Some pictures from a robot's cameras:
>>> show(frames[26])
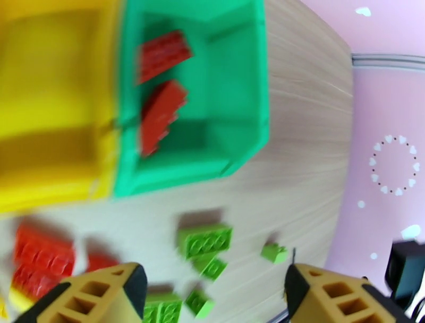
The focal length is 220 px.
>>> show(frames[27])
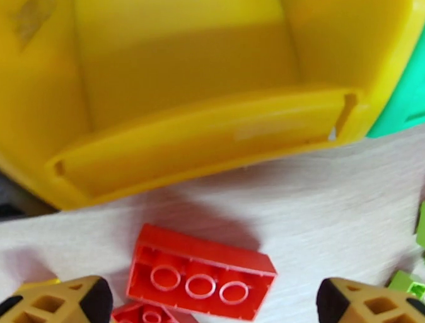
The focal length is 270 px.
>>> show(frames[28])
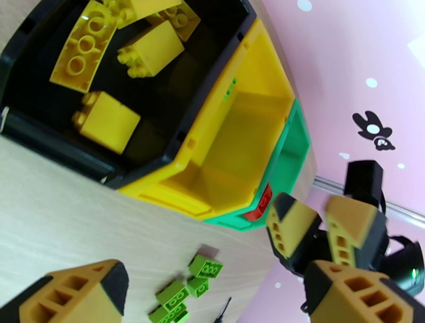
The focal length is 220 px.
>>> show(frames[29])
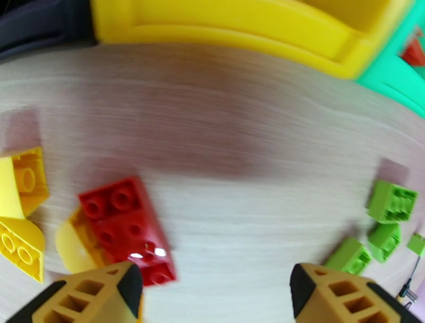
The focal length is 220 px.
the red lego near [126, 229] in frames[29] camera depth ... 3.7 inches
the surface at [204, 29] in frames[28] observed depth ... 6.6 inches
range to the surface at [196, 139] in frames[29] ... 4.5 inches
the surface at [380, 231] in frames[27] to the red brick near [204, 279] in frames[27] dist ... 4.4 inches
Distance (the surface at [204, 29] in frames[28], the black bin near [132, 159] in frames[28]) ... 4.9 inches
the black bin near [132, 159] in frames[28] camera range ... 5.8 inches
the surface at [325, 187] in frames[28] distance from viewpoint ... 30.7 inches
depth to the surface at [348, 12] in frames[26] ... 11.3 inches
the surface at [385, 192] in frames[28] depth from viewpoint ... 22.8 inches
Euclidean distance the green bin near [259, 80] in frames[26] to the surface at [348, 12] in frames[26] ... 13.6 inches
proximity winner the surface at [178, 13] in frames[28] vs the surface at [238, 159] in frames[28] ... The surface at [178, 13] in frames[28]
